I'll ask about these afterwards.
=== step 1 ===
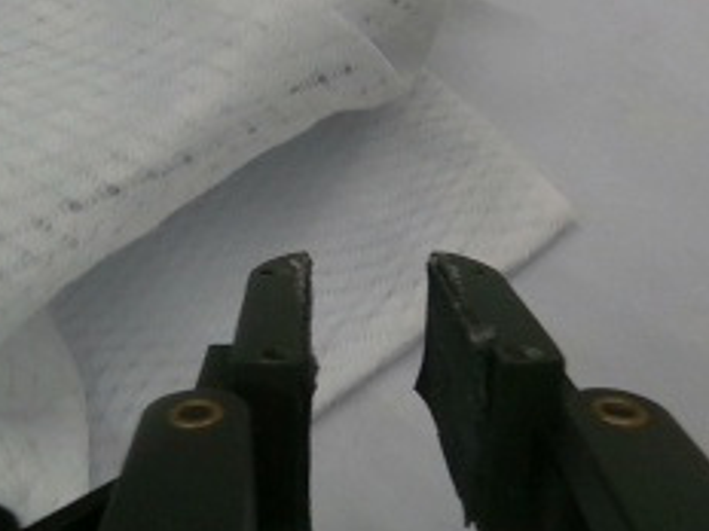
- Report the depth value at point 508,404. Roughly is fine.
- about 7 cm
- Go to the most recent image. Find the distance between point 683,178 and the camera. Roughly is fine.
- about 17 cm
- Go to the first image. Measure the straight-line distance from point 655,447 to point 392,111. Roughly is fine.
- about 15 cm
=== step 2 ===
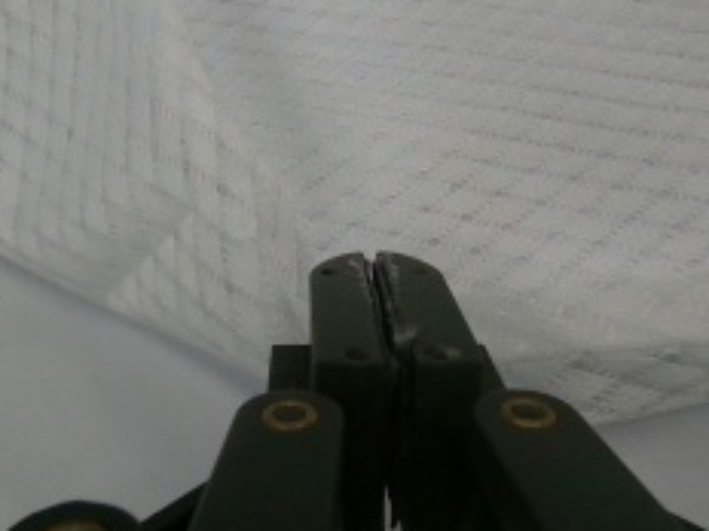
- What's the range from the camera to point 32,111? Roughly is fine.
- about 16 cm
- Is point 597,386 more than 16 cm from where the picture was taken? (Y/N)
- N
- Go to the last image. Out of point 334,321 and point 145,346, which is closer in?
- point 334,321
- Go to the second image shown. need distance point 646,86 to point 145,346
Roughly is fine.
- about 13 cm
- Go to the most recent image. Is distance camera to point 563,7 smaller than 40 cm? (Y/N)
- Y
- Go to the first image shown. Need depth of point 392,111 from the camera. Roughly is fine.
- about 20 cm
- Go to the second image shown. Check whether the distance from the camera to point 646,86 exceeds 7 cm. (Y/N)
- Y
